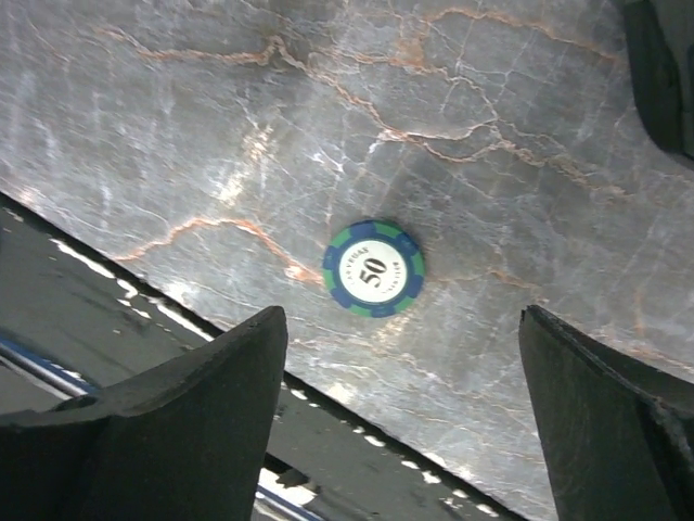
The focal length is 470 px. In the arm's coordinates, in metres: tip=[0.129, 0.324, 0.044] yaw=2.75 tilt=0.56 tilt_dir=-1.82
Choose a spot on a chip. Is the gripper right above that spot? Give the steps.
Chip: pixel (373, 257)
Spot straight below the gripper: (411, 275)
Error right in the image ≈ -0.014 m
Error up in the image ≈ 0.007 m
Image right, in the arm's axes = (cos(yaw), sin(yaw)) = (cos(2.75), sin(2.75)) = (-0.924, 0.382)
Image up, in the arm's axes = (-sin(yaw), cos(yaw)) = (-0.382, -0.924)
Move = error right * image right + error up * image up = -0.014 * (-0.924, 0.382) + 0.007 * (-0.382, -0.924) = (0.010, -0.012) m
Target = tip + move = (0.129, 0.324) + (0.010, -0.012) = (0.139, 0.312) m
Length of the move = sqrt(0.010^2 + (-0.012)^2) = 0.016 m
Lined up (within 0.02 m)? 0.016 < 0.02, so yes
